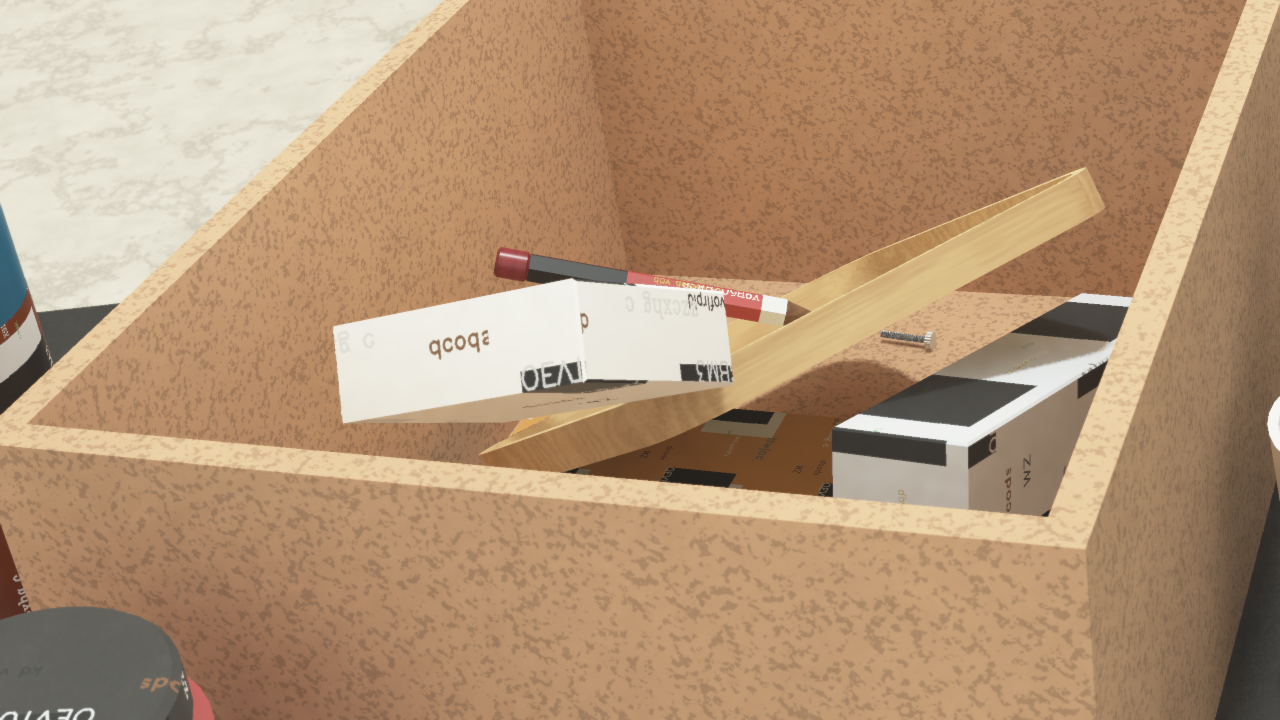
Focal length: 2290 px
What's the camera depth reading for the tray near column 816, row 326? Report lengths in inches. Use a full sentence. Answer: By my estimate, the tray near column 816, row 326 is 26.9 inches from the camera.
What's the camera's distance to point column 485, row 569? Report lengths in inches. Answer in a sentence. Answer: The distance between the camera and point column 485, row 569 comes out to 22.4 inches.
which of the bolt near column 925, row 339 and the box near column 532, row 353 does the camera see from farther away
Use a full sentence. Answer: Of the bolt near column 925, row 339 and the box near column 532, row 353, the more remote from the camera is the bolt.
